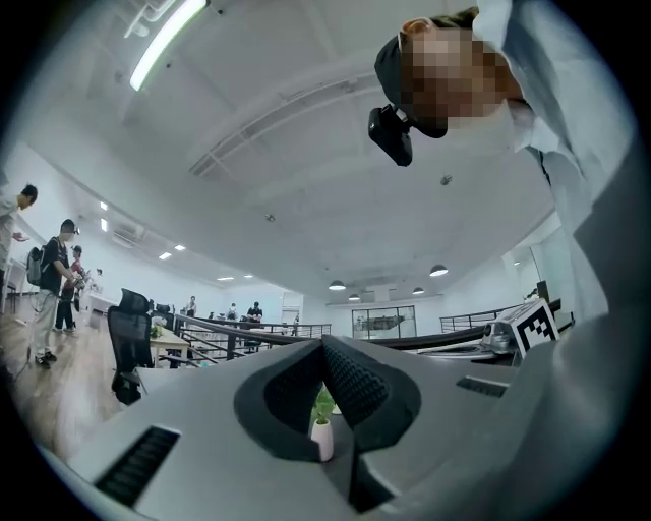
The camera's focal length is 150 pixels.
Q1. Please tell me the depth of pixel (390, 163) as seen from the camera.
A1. About 236 centimeters.

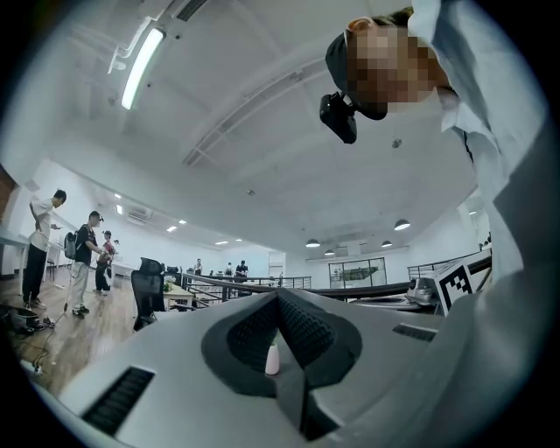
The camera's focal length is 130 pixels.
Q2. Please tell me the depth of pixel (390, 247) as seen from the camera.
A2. About 521 centimeters.

